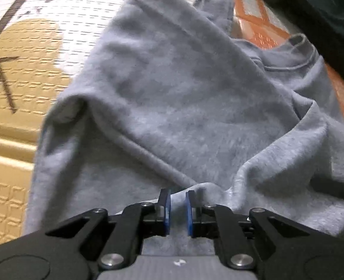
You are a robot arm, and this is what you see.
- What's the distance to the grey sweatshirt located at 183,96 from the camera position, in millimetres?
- Close to 224 millimetres.
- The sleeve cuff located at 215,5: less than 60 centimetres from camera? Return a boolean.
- True
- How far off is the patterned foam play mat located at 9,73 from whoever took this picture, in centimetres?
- About 19.6 centimetres from the camera.
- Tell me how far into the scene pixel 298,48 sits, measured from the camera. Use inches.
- Somewhere near 12.5 inches.
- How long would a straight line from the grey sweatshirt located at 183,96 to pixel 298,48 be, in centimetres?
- Best guess: 25.4 centimetres.
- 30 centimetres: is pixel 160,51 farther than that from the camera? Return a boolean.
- False
